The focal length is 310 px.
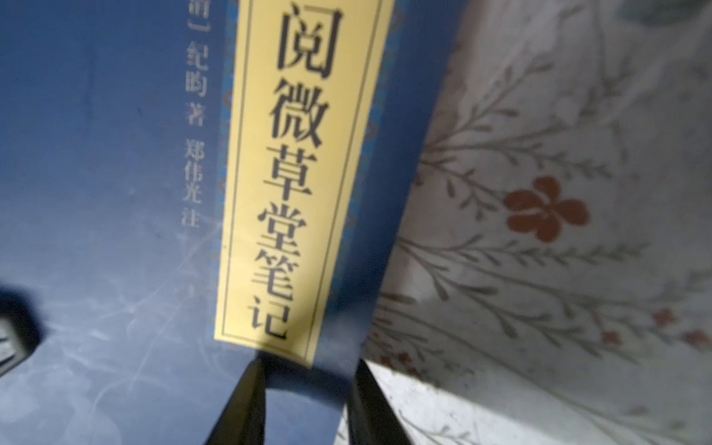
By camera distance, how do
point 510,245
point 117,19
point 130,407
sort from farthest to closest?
point 130,407 → point 510,245 → point 117,19

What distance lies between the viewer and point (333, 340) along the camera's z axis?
87mm

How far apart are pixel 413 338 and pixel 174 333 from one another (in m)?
0.070

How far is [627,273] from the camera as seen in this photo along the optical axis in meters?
0.076

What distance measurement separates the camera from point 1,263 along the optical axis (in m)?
0.077

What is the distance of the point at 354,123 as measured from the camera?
6.3 cm

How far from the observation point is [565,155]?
0.228 feet

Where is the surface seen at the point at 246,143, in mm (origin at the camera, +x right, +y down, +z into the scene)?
(-24, -16, 65)

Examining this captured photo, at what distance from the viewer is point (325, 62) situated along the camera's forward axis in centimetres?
5.8

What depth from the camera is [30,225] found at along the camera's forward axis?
0.239 ft

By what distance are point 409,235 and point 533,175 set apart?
0.030m

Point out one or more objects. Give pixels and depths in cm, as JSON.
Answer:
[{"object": "cover", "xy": [70, 168], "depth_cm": 6.7}]

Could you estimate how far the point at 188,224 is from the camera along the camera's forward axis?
0.073 m

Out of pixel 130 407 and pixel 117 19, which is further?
pixel 130 407

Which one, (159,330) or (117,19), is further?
(159,330)

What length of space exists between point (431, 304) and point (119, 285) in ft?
0.286

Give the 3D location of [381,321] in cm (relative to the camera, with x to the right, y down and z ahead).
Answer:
(0.7, 2.7, 9.8)
